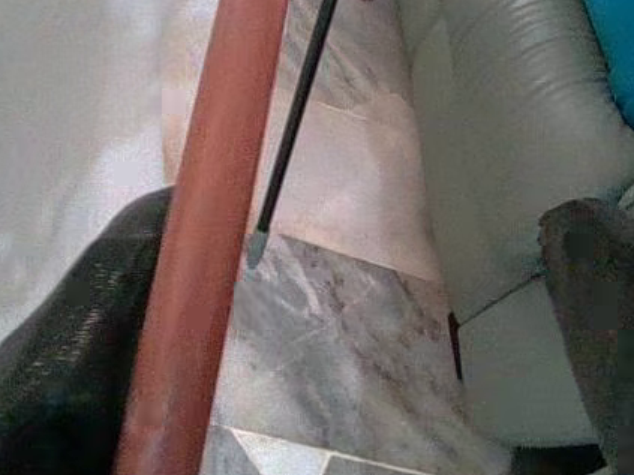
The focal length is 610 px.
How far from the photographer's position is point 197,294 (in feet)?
0.21

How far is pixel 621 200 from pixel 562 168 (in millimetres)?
73

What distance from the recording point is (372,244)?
0.96 meters

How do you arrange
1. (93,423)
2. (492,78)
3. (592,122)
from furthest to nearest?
1. (492,78)
2. (592,122)
3. (93,423)

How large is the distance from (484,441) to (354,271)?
0.987 feet

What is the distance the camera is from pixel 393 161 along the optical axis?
41.71 inches

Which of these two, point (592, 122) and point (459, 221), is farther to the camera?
point (459, 221)

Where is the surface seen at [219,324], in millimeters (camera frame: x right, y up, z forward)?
(-10, -9, 67)

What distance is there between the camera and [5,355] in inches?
2.53

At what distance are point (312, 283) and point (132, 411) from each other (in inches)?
32.94

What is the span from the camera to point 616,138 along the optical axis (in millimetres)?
602

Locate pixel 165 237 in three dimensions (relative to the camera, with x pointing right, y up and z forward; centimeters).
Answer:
(-1.7, 0.0, 6.8)

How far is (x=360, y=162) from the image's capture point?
3.393ft

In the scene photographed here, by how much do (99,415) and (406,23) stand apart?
1.06 meters

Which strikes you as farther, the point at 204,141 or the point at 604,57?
the point at 604,57

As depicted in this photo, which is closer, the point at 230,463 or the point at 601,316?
the point at 601,316

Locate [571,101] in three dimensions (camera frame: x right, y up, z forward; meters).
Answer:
(0.278, 0.149, 0.651)

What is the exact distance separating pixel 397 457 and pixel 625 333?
79.7cm

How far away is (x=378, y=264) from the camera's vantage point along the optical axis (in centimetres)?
94.8

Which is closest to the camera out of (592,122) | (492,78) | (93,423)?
(93,423)

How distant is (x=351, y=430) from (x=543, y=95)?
48.5cm

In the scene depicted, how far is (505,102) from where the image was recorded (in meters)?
0.73

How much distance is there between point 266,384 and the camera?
2.643 feet
